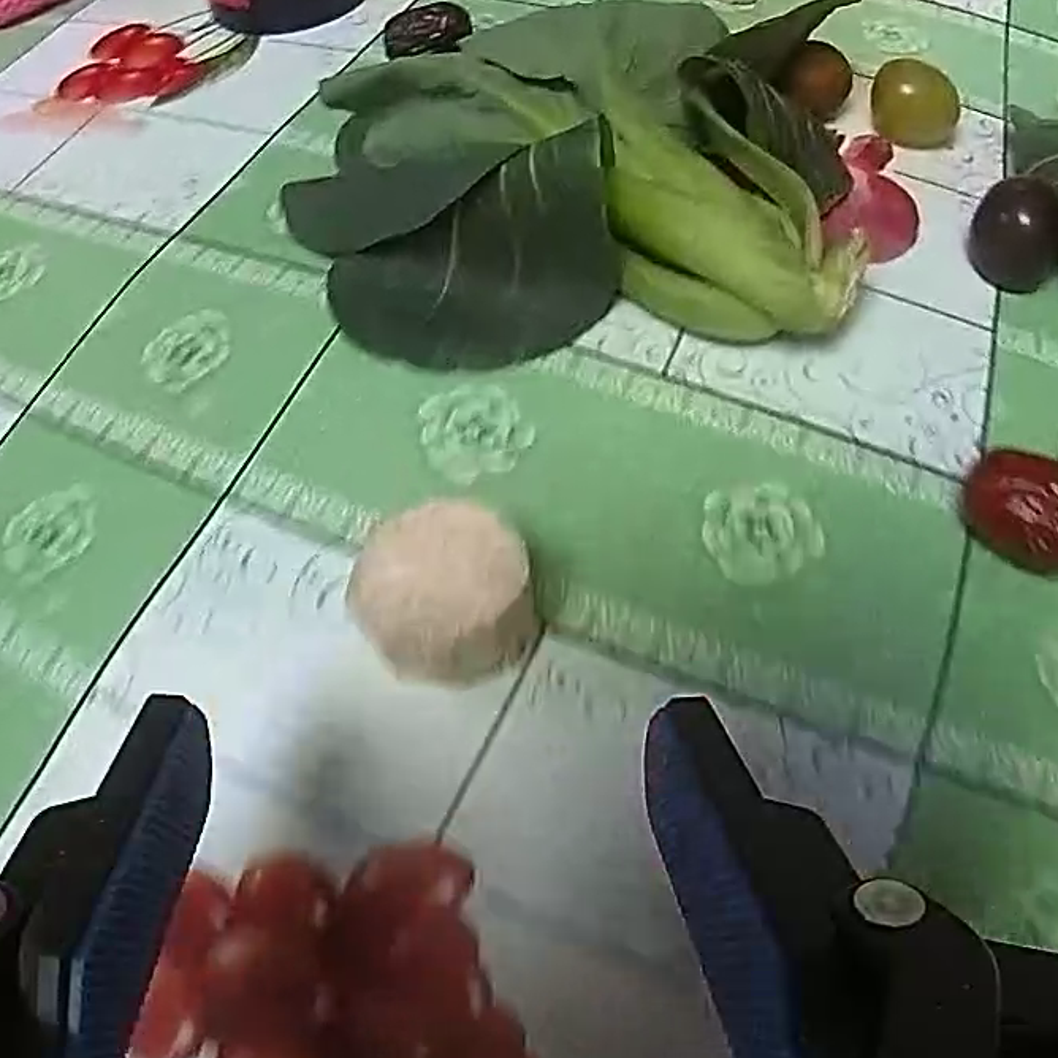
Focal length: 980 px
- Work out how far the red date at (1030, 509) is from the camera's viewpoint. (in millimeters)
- 147 mm.
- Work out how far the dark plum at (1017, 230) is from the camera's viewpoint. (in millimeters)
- 187 mm.
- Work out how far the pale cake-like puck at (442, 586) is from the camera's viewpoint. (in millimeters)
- 147 mm.
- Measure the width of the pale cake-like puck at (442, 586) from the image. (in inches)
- About 1.2 in.
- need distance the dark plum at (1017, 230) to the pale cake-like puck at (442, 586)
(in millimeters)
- My estimate is 155 mm.
